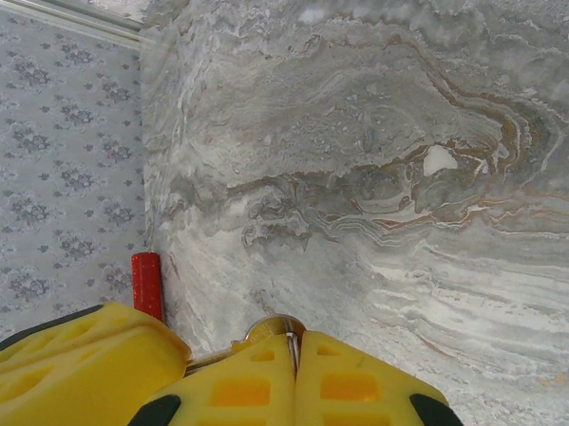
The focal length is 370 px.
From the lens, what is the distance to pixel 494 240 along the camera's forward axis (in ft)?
0.641

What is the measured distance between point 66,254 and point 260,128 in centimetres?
42.3

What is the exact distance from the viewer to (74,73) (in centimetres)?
65.8

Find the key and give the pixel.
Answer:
(274, 326)

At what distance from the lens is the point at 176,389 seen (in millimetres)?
66

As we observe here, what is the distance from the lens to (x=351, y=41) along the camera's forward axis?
0.279 meters

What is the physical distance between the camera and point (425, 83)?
0.230 m

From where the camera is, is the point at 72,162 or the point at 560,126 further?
the point at 72,162

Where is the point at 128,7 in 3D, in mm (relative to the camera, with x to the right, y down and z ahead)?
(-283, -375, 675)

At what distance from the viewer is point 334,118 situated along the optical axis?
0.955 ft

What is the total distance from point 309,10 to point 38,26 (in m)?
0.565

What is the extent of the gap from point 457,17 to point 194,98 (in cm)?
35.8

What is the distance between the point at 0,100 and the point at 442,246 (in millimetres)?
679

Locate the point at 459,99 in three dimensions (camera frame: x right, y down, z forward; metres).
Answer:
(0.102, -0.066, 0.213)

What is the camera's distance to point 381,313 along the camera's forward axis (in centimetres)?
25.1

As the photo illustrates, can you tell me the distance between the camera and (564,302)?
0.558ft

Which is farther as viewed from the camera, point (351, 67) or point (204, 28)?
point (204, 28)
